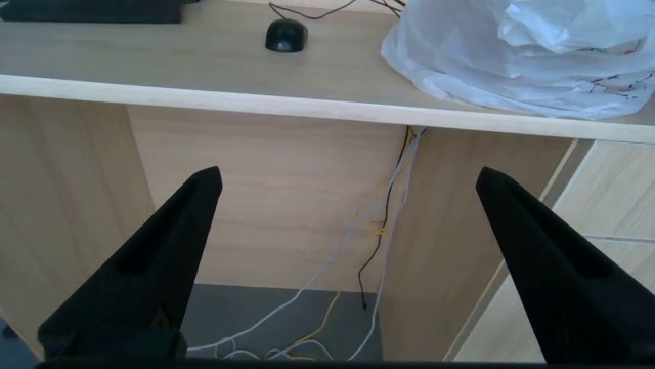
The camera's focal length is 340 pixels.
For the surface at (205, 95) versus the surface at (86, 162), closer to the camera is the surface at (205, 95).
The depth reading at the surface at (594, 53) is 28.8 cm.
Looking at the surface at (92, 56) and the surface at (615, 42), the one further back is the surface at (92, 56).
